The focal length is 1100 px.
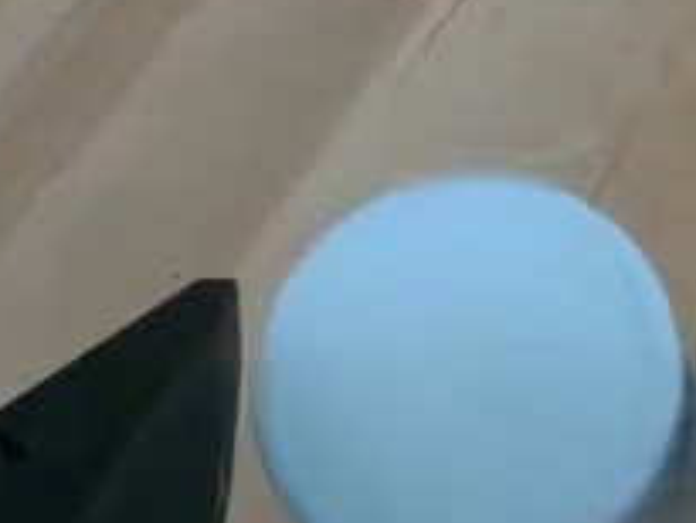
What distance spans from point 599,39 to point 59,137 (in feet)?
0.337

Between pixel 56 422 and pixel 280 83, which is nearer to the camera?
pixel 56 422

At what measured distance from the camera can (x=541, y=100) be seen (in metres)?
0.185

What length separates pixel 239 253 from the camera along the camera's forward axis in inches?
7.44

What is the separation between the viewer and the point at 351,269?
98mm

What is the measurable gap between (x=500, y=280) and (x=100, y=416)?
35 millimetres

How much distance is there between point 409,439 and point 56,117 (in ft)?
0.477

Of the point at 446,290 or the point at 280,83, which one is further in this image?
the point at 280,83

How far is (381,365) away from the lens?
0.308ft

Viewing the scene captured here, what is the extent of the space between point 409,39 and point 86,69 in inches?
2.60

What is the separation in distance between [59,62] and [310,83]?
56 mm

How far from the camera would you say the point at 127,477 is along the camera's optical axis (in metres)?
0.073

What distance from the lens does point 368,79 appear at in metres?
0.198

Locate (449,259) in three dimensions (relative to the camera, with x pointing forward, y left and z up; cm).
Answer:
(9.6, -0.9, 0.0)

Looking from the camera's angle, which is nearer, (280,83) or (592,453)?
(592,453)

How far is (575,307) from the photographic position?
9.2cm

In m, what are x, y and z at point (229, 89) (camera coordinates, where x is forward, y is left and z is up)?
(0.206, 0.022, 0.032)

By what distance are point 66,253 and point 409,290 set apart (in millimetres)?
118

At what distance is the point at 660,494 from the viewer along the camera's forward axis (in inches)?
3.51

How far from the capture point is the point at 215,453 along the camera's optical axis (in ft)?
0.315

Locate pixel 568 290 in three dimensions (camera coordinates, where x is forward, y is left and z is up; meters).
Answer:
(0.092, -0.018, -0.002)
